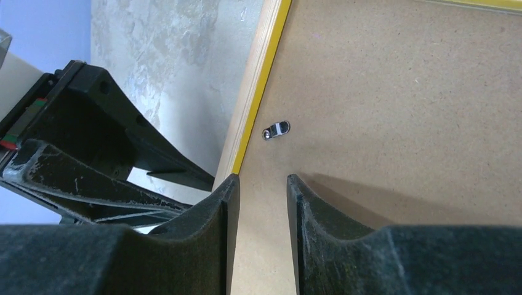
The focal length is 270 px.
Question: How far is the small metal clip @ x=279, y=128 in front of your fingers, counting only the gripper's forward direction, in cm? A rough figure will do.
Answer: 3 cm.

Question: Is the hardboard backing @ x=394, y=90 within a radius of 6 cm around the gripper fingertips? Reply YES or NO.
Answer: NO.

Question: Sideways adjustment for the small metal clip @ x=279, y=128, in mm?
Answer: 10 mm right.

